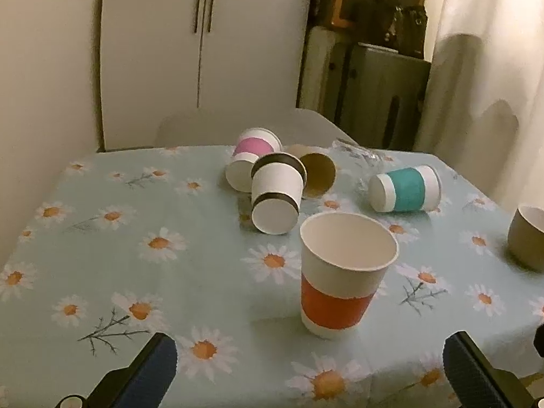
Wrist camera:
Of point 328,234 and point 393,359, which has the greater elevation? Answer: point 328,234
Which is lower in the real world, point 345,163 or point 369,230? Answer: point 345,163
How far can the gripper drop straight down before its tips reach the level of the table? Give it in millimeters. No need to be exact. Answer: ~122 millimetres
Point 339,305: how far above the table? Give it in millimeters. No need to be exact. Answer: ~47 millimetres
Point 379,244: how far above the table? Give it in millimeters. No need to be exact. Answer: ~84 millimetres
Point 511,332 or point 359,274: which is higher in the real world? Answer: point 359,274
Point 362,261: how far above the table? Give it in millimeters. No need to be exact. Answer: ~82 millimetres
